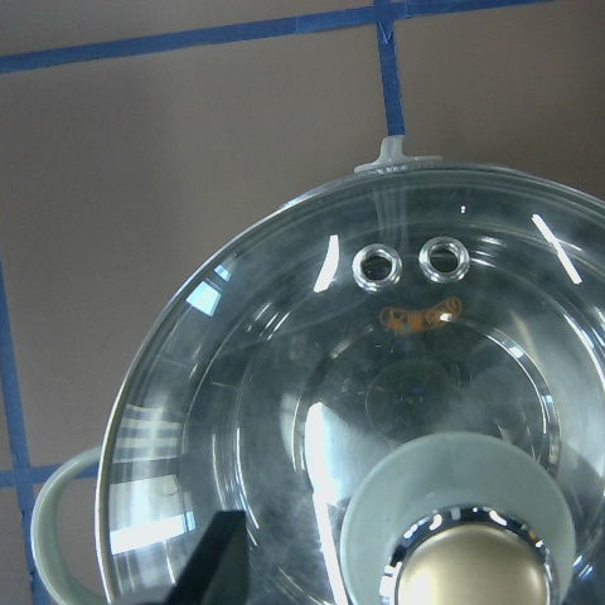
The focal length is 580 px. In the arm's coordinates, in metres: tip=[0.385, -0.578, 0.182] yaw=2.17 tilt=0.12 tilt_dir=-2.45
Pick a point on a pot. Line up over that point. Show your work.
Pot: pixel (456, 320)
Where the gripper would land: (421, 517)
Error right in the picture ≈ 0.023 m
Error up in the picture ≈ 0.053 m
Picture right, in the arm's axes = (cos(yaw), sin(yaw)) = (cos(2.17), sin(2.17)) = (-0.564, 0.826)
Picture up, in the arm's axes = (-sin(yaw), cos(yaw)) = (-0.826, -0.564)
Move = error right × picture right + error up × picture up = 0.023 × (-0.564, 0.826) + 0.053 × (-0.826, -0.564) = (-0.057, -0.011) m
Target = tip + move = (0.385, -0.578) + (-0.057, -0.011) = (0.328, -0.589) m
Distance to move = √((-0.057)² + (-0.011)²) = 0.058 m
Lined up before moving (within 0.02 m)? 0.058 ≥ 0.02, so no
